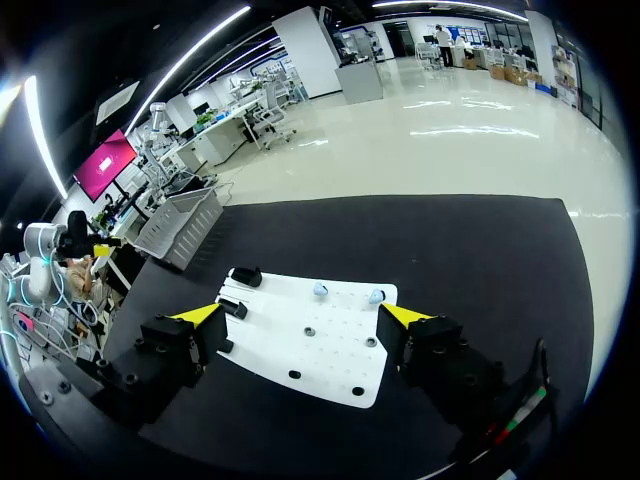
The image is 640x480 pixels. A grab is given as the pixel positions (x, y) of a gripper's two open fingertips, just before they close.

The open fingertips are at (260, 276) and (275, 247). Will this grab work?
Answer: No

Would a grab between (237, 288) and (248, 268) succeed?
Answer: Yes

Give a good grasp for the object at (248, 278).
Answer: [[247, 297], [264, 266]]

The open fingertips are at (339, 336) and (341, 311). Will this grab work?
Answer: No

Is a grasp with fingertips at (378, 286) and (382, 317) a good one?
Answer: Yes

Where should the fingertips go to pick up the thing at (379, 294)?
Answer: [[377, 286], [380, 318]]

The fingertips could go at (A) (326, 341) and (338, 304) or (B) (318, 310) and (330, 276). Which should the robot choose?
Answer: B

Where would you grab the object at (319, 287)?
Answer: [[320, 303], [325, 281]]

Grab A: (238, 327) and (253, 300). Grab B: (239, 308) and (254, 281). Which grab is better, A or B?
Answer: A

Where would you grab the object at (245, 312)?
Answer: [[237, 328], [254, 299]]

